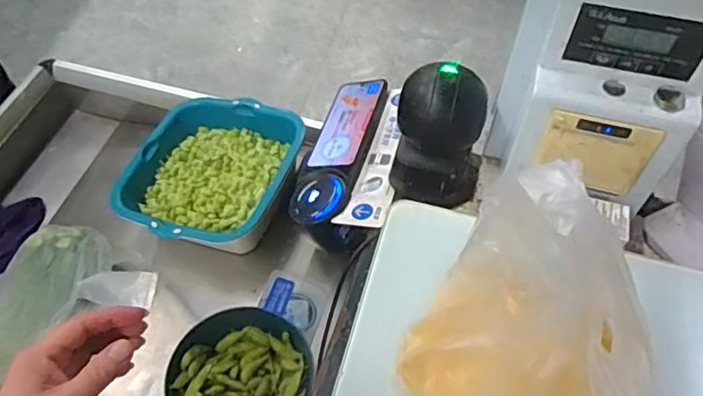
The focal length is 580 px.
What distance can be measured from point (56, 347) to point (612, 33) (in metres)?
0.488

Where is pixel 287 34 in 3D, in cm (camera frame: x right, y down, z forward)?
(-27.0, -68.4, 241.4)

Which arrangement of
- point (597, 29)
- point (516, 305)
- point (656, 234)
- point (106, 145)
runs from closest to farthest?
1. point (516, 305)
2. point (597, 29)
3. point (656, 234)
4. point (106, 145)

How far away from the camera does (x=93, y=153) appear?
3.208ft

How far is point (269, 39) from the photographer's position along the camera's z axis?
2.426 metres

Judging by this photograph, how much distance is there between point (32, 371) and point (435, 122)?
40.9cm

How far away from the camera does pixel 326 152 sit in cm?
75.8

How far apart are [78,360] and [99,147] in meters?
0.643

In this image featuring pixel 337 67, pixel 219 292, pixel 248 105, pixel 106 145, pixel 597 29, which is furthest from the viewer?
pixel 337 67

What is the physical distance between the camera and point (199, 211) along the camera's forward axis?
78.2 cm

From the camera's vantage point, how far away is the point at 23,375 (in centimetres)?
38.1

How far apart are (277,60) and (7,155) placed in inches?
58.33

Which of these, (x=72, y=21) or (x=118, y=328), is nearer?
(x=118, y=328)

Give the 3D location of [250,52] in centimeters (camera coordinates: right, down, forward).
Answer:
(-42.2, -60.5, 239.4)

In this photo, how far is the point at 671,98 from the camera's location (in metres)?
0.503

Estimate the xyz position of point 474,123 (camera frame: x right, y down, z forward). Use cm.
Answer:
(13.0, -7.9, 61.8)

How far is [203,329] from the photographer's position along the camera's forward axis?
2.132 ft

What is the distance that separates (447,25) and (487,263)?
2.248m

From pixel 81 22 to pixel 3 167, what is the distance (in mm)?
1660

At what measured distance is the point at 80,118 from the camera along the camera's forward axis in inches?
40.60

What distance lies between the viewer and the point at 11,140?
919 mm

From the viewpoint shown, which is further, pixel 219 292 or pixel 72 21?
pixel 72 21

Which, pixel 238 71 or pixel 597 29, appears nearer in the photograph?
pixel 597 29
